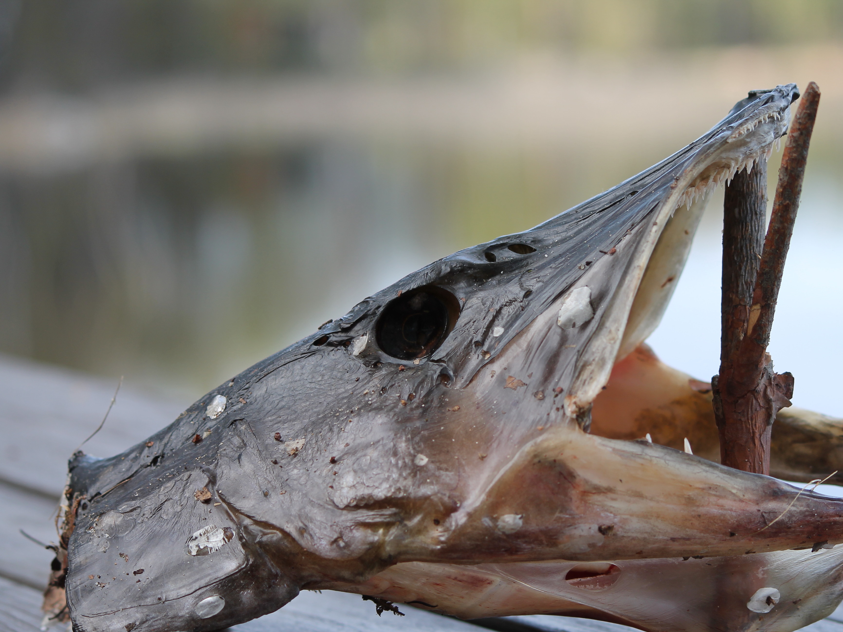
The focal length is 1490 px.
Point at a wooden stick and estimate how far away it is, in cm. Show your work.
Pixel: (758, 300)
Opposite edges: (736, 465), (811, 82)
Apparent size = √((811 - 736)² + (465 - 82)²) = 390 px
Real size ≈ 8.5 cm
Depth = focal length × real size / apparent size = 1490 × 8.5 / 390 = 32.5 cm
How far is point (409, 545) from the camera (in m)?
0.303
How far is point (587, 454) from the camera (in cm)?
30.0
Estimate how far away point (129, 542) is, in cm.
32.3
